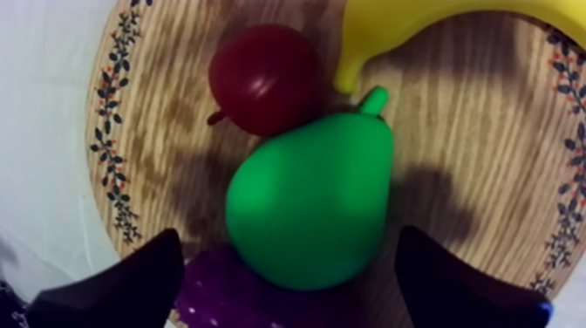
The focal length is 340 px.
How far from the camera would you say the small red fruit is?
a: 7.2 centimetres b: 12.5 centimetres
b
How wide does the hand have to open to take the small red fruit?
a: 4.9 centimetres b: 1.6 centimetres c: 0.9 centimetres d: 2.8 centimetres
a
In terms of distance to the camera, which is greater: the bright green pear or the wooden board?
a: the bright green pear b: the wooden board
b
